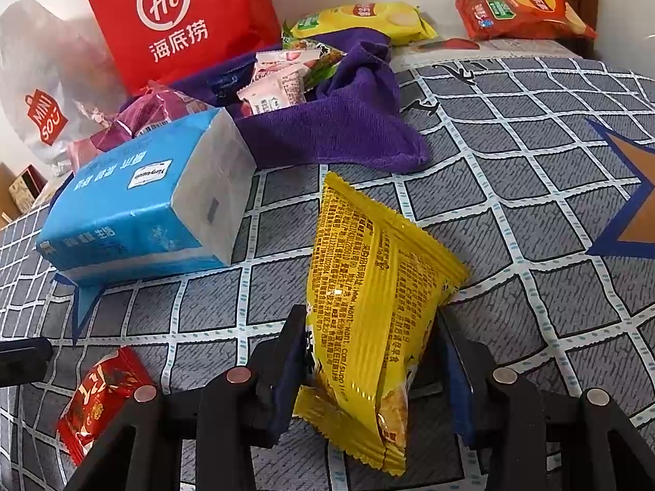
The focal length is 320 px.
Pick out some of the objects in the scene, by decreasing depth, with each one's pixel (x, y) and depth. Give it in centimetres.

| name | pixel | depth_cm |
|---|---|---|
| pink snack packet | [267, 62] | 25.8 |
| pink snack packet | [280, 88] | 22.8 |
| pink snack packet | [160, 105] | 21.9 |
| purple cloth | [353, 116] | 18.0 |
| blue tissue pack | [171, 198] | 11.9 |

